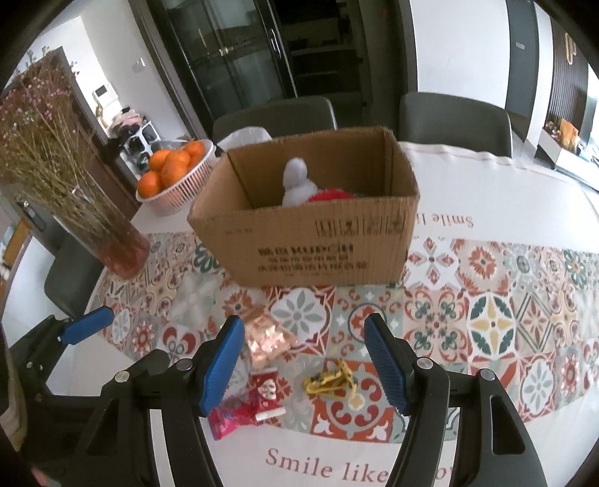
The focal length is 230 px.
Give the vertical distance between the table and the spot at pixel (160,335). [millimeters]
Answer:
0
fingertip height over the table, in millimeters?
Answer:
162
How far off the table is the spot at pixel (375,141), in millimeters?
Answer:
132
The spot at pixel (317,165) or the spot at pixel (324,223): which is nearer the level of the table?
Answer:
spot at pixel (317,165)
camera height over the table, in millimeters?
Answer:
287
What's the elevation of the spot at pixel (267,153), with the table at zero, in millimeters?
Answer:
133
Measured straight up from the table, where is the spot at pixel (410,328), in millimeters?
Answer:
0
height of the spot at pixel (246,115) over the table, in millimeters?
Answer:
96
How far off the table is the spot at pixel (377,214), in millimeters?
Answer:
140
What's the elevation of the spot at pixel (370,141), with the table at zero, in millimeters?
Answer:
132
